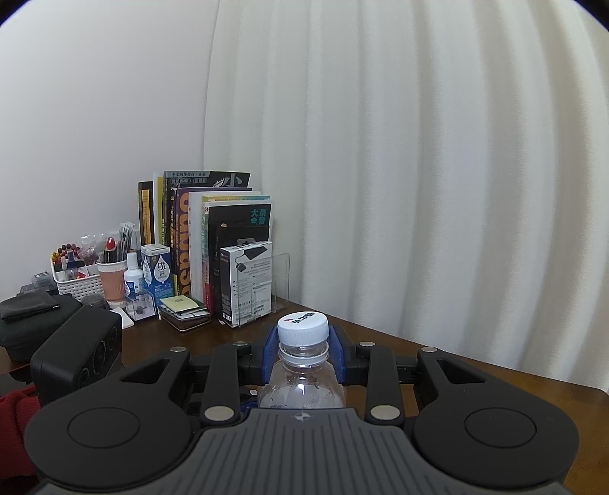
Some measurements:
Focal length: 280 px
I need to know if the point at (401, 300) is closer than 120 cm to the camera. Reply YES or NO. YES
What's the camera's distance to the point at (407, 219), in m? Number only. 0.514
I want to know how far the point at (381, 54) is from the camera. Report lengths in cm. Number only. 43.8
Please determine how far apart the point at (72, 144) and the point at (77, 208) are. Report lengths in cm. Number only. 18.0
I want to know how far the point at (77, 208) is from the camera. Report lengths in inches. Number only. 22.5
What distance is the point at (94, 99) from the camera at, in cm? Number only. 52.8
